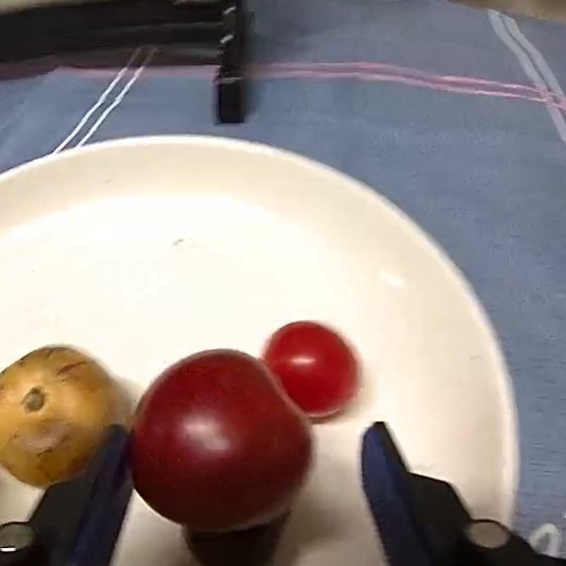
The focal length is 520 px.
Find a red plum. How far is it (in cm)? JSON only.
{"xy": [220, 438], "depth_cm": 10.4}
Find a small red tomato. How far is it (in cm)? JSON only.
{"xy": [313, 365], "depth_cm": 15.6}
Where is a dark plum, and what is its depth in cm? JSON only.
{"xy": [240, 548], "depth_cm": 13.7}
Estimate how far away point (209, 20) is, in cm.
32.6
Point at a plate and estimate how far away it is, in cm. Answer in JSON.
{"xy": [130, 226], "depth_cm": 22.9}
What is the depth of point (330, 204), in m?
0.206
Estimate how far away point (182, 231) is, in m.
0.228
